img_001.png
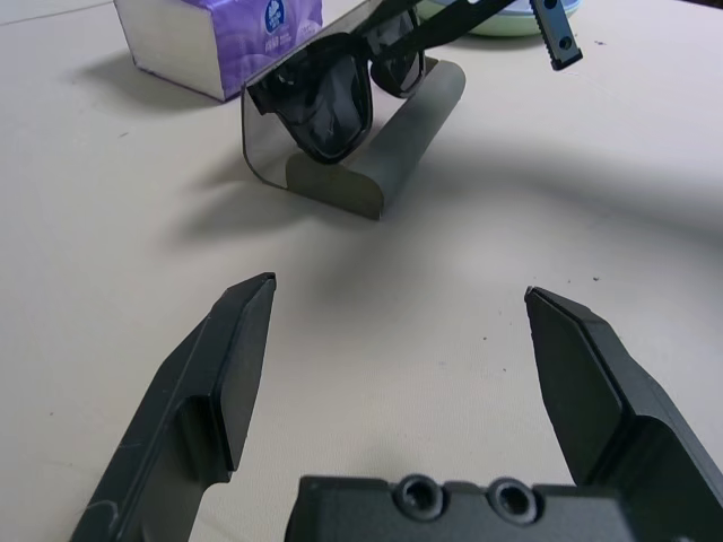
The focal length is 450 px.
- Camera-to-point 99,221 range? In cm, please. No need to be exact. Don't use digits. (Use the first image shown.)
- Twenty-three centimetres
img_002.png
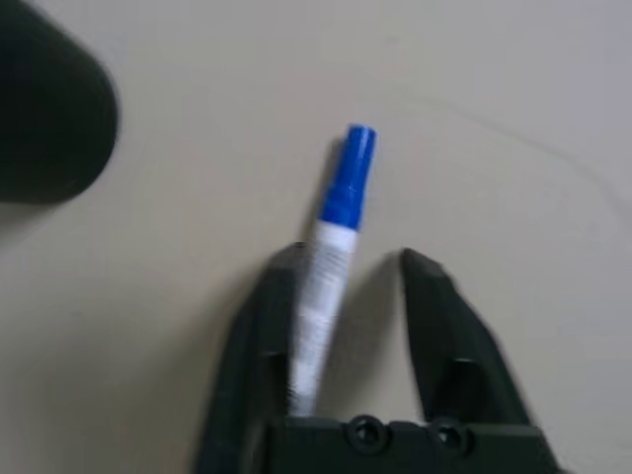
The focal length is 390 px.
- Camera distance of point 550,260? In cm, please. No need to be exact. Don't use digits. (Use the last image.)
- Fourteen centimetres
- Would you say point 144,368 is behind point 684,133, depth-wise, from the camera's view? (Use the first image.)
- Nope
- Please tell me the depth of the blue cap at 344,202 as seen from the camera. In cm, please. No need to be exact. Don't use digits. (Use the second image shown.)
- Fourteen centimetres
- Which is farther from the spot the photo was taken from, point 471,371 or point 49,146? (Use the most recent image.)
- Point 49,146
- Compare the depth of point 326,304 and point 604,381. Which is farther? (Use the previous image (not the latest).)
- Point 326,304
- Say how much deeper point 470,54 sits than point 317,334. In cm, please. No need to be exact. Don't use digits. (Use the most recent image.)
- Two centimetres
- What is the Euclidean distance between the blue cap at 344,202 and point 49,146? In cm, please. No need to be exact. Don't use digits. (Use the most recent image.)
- Ten centimetres
